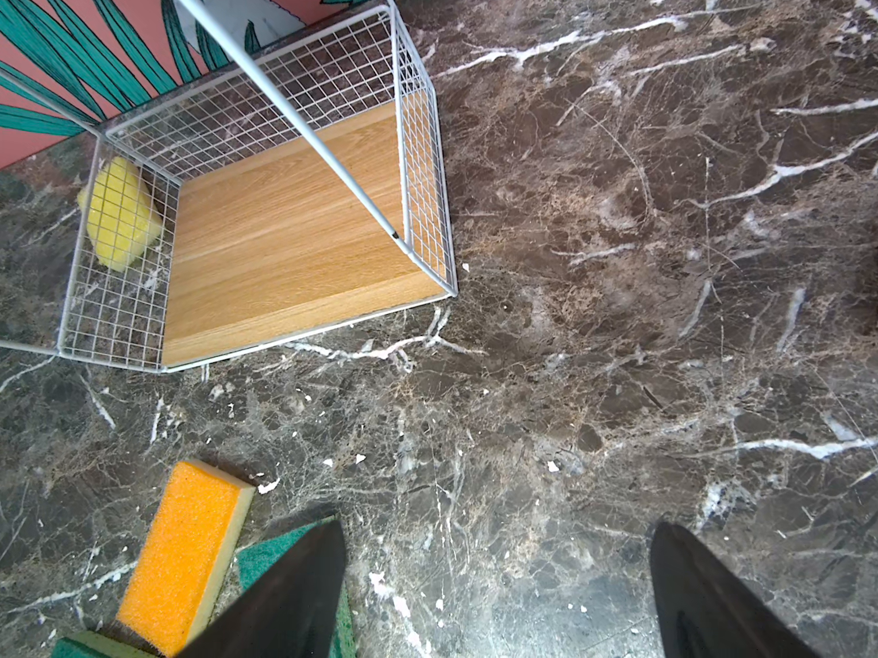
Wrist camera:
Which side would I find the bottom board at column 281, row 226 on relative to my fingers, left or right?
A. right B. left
B

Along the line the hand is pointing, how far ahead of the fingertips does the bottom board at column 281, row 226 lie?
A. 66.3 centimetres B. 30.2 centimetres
B

